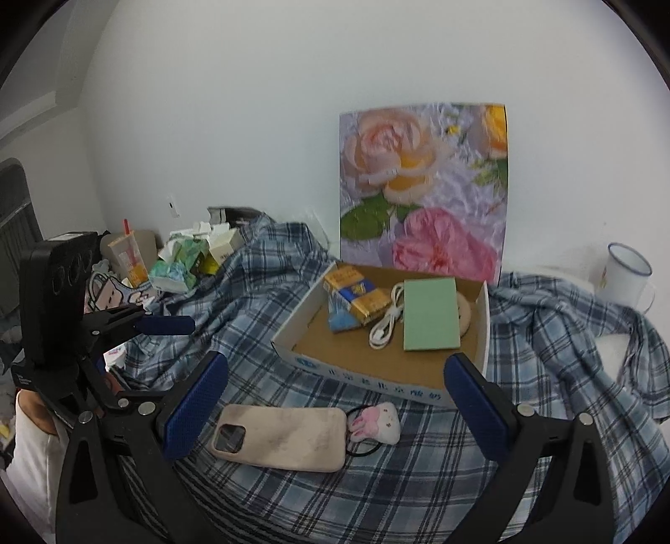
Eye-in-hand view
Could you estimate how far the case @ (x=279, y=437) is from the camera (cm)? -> approx. 22 centimetres
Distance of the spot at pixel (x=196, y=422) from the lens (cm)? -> approx. 7 centimetres
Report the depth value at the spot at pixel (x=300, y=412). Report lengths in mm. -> approx. 243 millimetres
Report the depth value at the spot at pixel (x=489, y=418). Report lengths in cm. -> approx. 7 centimetres
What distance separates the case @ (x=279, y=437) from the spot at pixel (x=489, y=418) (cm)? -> approx. 22 centimetres
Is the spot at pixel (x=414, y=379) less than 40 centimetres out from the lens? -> yes
